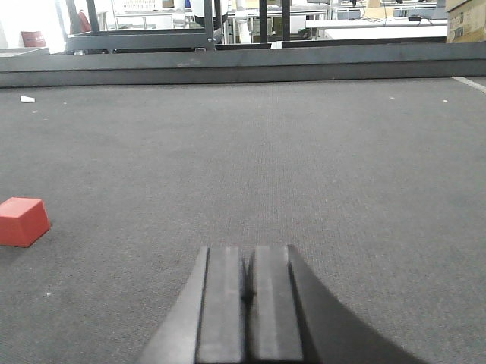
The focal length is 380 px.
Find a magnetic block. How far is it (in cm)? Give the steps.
Location: (24, 221)
Endpoints: (25, 198), (25, 246)
Span in pixels = 246 − 198 = 48 px
Real span ≈ 4.9 cm
Distance = focal length × real span ÷ span in pixels = 380 × 4.9 ÷ 48 = 38.8 cm
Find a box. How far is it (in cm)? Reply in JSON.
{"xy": [466, 23], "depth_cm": 94.4}
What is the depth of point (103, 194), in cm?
45.2
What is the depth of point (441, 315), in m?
0.266
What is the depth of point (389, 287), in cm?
29.2
